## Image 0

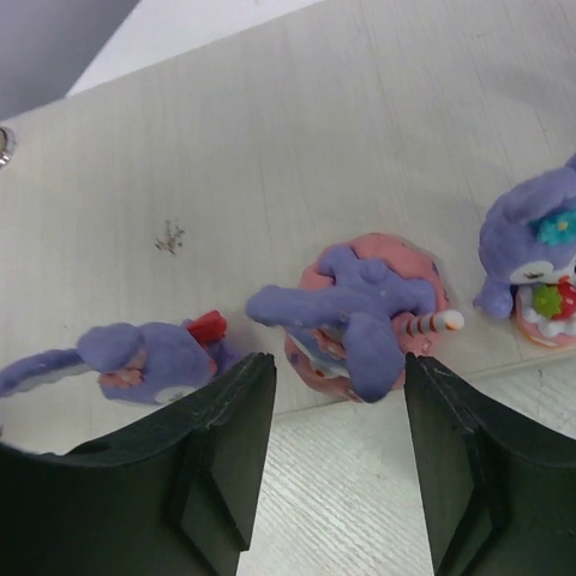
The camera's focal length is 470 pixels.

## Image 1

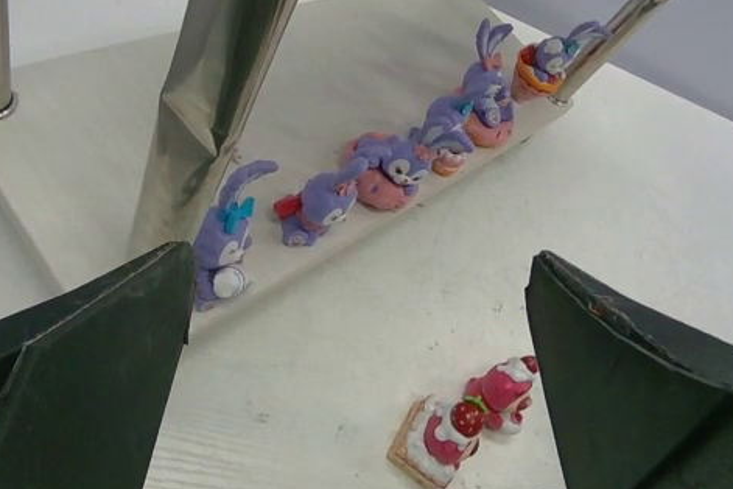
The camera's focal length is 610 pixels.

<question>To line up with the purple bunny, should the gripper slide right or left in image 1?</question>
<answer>left</answer>
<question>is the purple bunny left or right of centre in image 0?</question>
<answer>left</answer>
